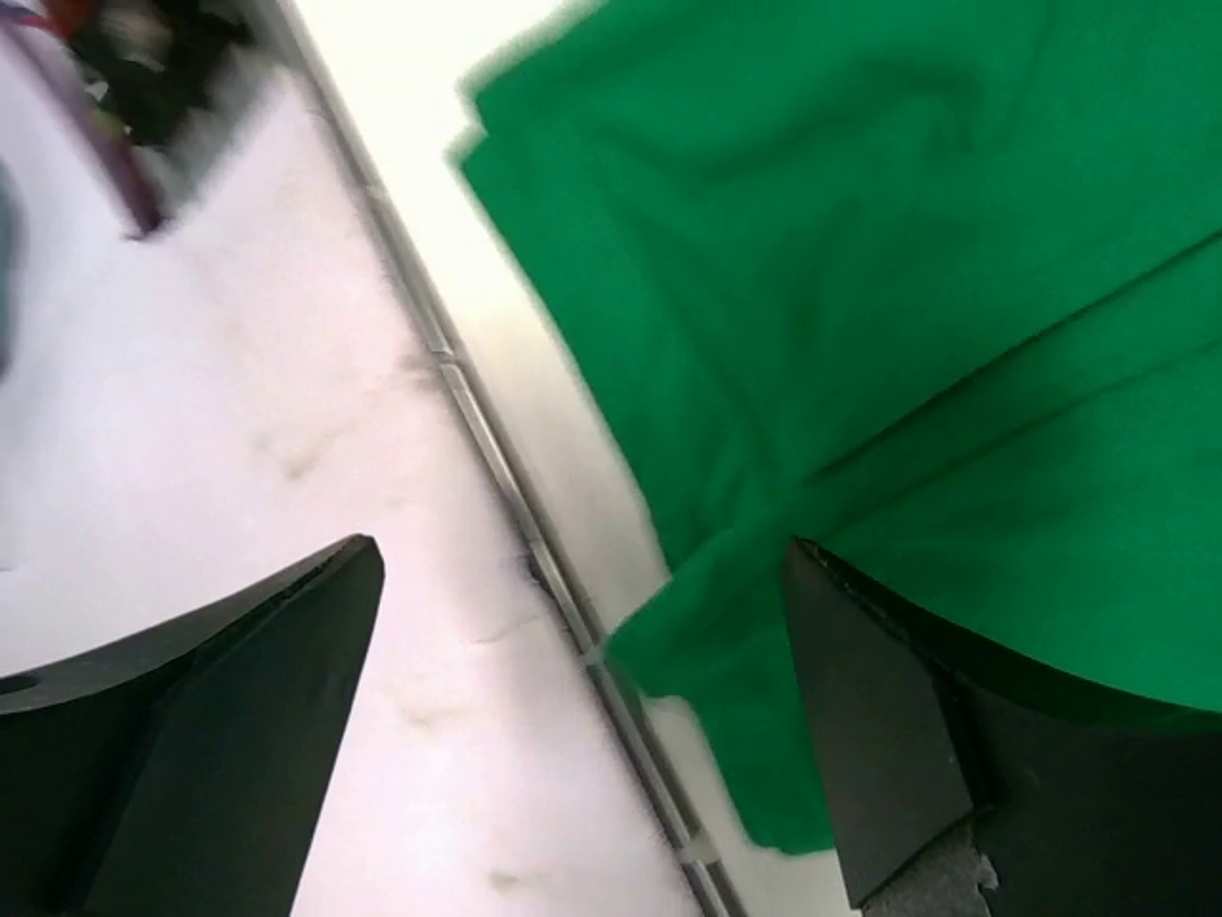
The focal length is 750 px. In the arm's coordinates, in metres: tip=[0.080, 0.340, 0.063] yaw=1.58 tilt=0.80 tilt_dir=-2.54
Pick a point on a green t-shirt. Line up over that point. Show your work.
Green t-shirt: pixel (860, 249)
Going straight down, the gripper lands at: (667, 503)
Gap right in the image ≈ 0.041 m
Gap up in the image ≈ 0.060 m
Image right, in the arm's axes = (cos(yaw), sin(yaw)) = (cos(1.58), sin(1.58)) = (-0.009, 1.000)
Image up, in the arm's axes = (-sin(yaw), cos(yaw)) = (-1.000, -0.009)
Move = gap right × image right + gap up × image up = 0.041 × (-0.009, 1.000) + 0.060 × (-1.000, -0.009) = (-0.060, 0.040) m
Target = tip + move = (0.080, 0.340) + (-0.060, 0.040) = (0.020, 0.380) m
Distance to move = √((-0.060)² + 0.040²) = 0.072 m
Lined up before the move (within 0.02 m)? 0.072 ≥ 0.02, so no
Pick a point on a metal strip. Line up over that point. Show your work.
Metal strip: pixel (516, 478)
Going straight down, the gripper lands at: (667, 503)
Gap right in the image ≈ -0.052 m
Gap up in the image ≈ -0.003 m
Image right, in the arm's axes = (cos(yaw), sin(yaw)) = (cos(1.58), sin(1.58)) = (-0.009, 1.000)
Image up, in the arm's axes = (-sin(yaw), cos(yaw)) = (-1.000, -0.009)
Move = gap right × image right + gap up × image up = -0.052 × (-0.009, 1.000) + (-0.003) × (-1.000, -0.009) = (0.003, -0.052) m
Target = tip + move = (0.080, 0.340) + (0.003, -0.052) = (0.083, 0.288) m
Distance to move = √(0.003² + (-0.052)²) = 0.052 m
Lined up before the move (within 0.02 m)? 0.052 ≥ 0.02, so no
